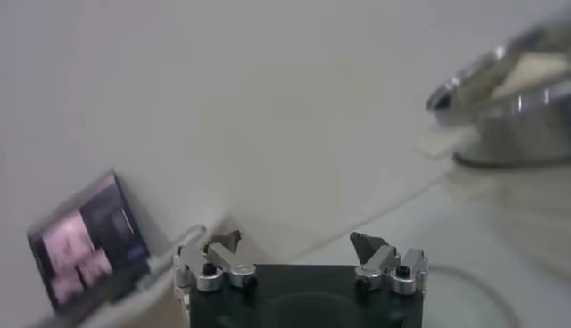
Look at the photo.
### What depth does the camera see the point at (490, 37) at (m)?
0.567 m

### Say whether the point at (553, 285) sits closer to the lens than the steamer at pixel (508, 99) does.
nope

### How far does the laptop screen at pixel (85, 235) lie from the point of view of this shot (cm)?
80.0 cm

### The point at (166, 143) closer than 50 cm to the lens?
nope

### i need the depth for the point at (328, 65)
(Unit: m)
0.641 m

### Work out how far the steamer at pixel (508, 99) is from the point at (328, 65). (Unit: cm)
44.0 cm

